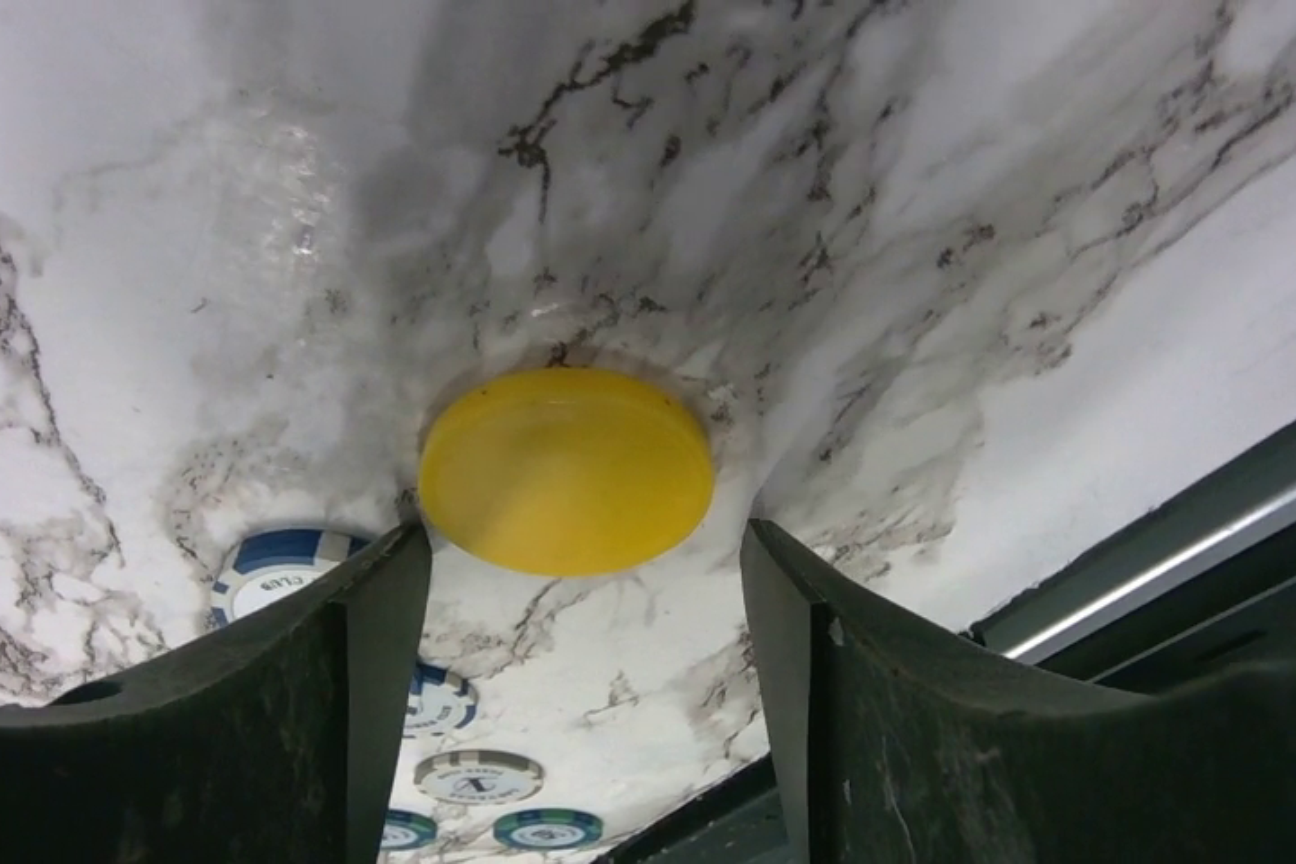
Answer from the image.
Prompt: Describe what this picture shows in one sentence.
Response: Two dark gripper jaws sit on either side of a yellow disc on a white marbled surface, with several poker chips nearby.

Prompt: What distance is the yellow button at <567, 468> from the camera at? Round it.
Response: 13cm

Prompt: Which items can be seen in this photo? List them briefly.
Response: yellow disc, poker chips, gripper jaws, marbled surface

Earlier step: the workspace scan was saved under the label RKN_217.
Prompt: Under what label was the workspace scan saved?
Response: RKN_217

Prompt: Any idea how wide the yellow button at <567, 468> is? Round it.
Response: 5cm

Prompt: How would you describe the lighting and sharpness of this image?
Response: The light is uneven, with a grey shadow across the upper middle, and the image is slightly soft.

